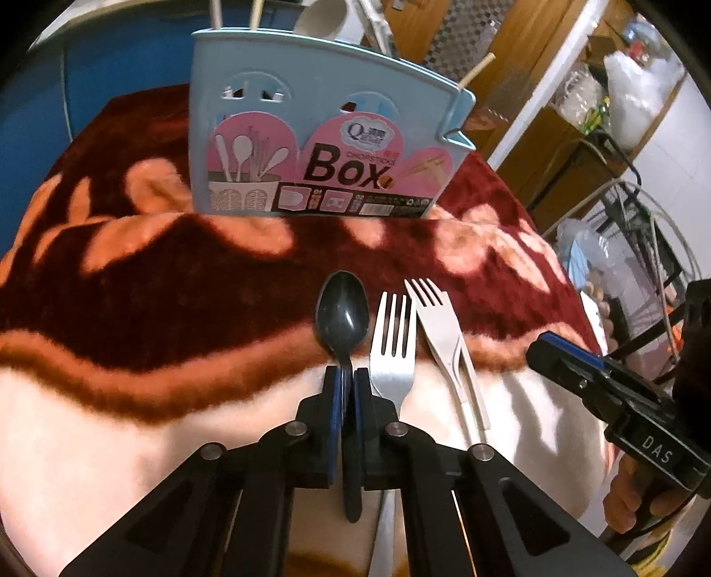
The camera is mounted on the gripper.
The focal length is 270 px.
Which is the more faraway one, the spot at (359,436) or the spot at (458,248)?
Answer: the spot at (458,248)
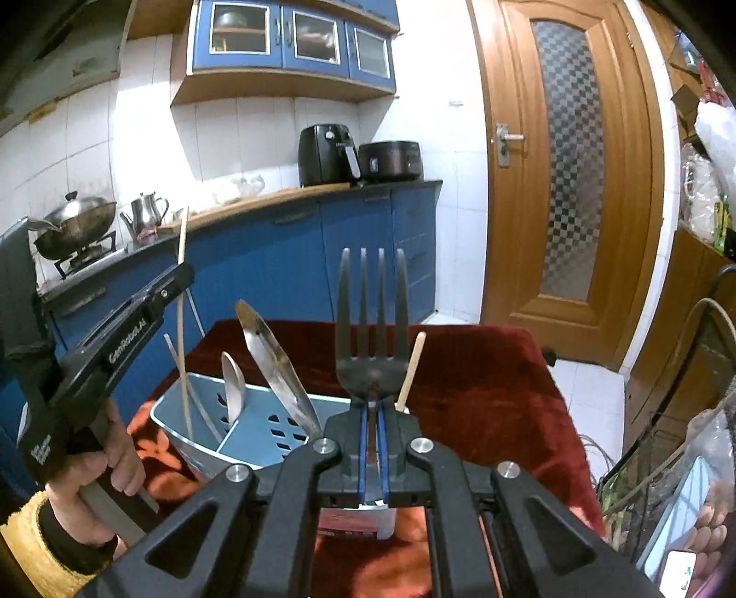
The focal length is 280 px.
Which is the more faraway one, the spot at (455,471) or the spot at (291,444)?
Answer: the spot at (291,444)
